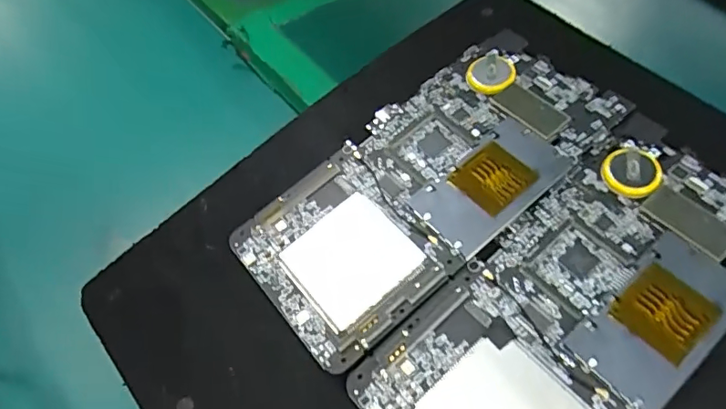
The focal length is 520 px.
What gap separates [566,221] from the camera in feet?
0.62

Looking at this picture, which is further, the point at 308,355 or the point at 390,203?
the point at 390,203

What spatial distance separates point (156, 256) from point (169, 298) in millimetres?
20

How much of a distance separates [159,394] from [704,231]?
7.86 inches

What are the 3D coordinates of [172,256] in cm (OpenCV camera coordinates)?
(-7.9, 2.2, 21.4)

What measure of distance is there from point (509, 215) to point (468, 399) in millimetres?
66

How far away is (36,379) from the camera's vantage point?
0.23m

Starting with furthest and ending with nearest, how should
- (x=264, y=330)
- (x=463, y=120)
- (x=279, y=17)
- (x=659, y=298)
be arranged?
(x=279, y=17), (x=463, y=120), (x=264, y=330), (x=659, y=298)

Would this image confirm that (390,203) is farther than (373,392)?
Yes

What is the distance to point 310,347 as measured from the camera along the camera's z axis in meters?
0.18

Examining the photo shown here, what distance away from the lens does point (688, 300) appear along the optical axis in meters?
0.17

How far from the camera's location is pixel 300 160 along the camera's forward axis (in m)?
0.22

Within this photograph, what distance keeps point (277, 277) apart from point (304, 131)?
0.227 feet

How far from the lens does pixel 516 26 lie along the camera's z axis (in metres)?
0.23

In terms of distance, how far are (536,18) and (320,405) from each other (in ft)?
0.61

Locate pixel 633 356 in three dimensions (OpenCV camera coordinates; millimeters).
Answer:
(84, 47, 161)

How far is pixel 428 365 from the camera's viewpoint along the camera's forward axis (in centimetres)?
17.3

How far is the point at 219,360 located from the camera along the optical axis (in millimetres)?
190

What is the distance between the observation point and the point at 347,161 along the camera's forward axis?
21.4 cm

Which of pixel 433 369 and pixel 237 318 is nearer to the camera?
pixel 433 369

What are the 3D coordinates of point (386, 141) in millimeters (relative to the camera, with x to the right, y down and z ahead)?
(10, -26, 217)

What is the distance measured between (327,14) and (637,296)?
0.859ft

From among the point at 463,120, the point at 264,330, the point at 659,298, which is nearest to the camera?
the point at 659,298
